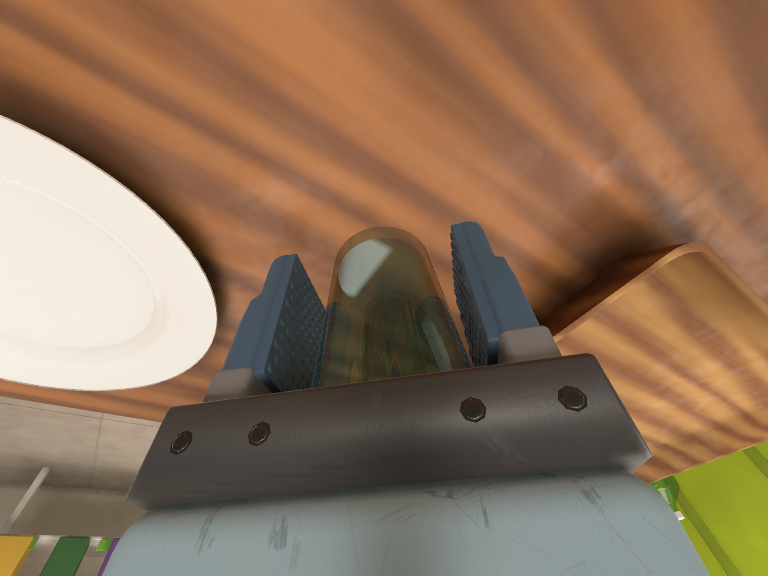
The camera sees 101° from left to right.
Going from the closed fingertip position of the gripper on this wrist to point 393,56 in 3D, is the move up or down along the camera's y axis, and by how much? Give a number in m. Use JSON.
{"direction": "up", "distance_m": 0.130}

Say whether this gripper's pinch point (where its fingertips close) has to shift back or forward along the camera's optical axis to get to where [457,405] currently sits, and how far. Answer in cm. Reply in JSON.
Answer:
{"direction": "back", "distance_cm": 7.1}

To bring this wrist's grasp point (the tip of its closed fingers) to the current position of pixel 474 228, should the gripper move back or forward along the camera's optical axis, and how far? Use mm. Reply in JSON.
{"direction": "back", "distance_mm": 22}

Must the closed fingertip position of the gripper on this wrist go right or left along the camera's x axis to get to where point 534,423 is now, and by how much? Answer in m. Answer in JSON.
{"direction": "right", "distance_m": 0.027}

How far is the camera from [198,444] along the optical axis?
66mm

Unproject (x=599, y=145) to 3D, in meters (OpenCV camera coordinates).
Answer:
(0.157, -0.104, 0.230)

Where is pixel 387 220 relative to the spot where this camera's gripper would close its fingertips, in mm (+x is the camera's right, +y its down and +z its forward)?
(4, -49, 122)

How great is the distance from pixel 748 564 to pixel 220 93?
12.865 ft

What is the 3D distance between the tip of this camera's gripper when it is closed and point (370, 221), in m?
0.131

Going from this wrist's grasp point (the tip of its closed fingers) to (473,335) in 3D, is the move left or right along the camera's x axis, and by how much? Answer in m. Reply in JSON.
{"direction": "right", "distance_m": 0.030}

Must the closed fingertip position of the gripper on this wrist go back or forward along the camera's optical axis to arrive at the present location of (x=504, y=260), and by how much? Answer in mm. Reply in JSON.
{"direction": "back", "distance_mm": 36}

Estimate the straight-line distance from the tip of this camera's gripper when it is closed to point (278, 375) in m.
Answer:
0.059

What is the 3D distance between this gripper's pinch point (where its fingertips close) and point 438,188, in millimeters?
136

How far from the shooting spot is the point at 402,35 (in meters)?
0.178

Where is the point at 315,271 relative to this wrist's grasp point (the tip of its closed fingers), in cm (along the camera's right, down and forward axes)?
(-6.0, -0.9, 14.9)

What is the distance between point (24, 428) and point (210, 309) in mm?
2530

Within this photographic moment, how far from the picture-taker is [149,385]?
0.363 meters

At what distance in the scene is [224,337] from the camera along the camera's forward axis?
0.324 meters

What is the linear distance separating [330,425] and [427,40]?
0.686 ft

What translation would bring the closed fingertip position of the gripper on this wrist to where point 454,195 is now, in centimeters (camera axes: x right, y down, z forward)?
(5.6, -6.6, 11.4)
